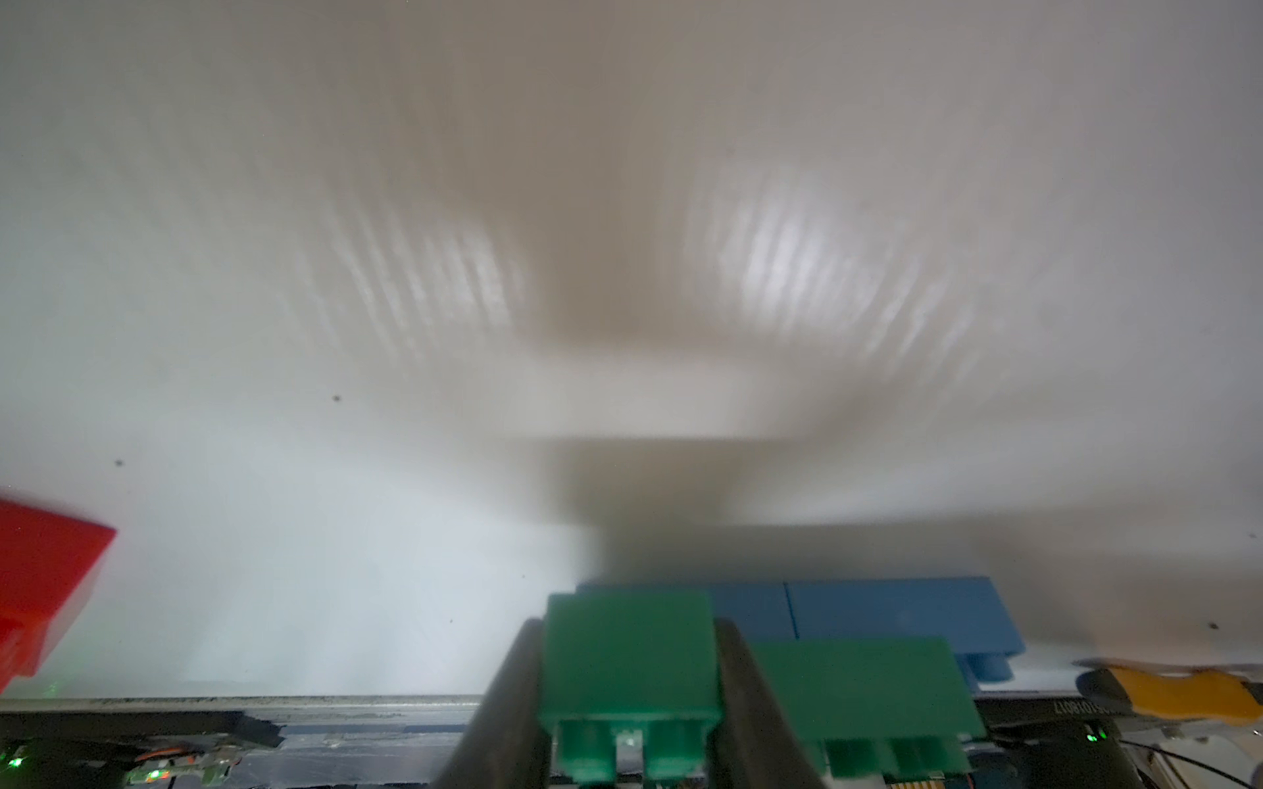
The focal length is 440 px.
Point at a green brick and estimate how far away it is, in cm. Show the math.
Position in the image: (629, 645)
Edges: (541, 689), (717, 681)
Size in the image = √((717 - 541)² + (689 - 681)²) = 176 px
True size ≈ 2.8 cm
Distance from the camera = focal length · true size / size in the image = 440 · 2.8 / 176 = 7.0 cm
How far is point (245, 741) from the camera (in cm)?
25.2
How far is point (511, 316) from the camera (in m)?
0.059
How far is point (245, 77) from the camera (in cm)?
3.9
